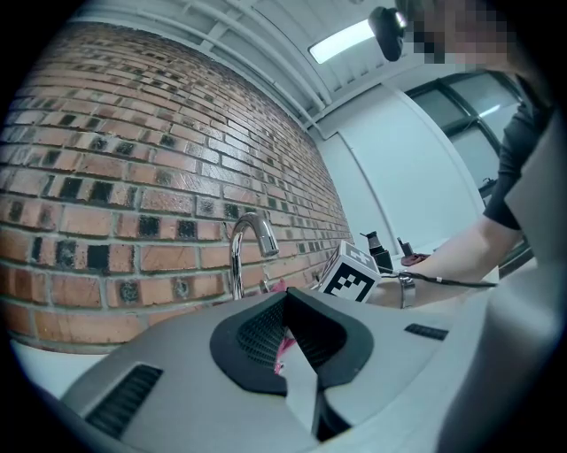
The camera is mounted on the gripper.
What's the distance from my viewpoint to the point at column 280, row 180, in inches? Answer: 24.2 in.
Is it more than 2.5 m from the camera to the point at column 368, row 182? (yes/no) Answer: No.
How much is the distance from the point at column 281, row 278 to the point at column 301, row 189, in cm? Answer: 52.9 cm.
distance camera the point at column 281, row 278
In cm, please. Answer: 42.1 cm.
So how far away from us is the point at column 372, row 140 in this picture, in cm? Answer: 125.9 cm.
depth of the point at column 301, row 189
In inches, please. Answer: 30.2 in.
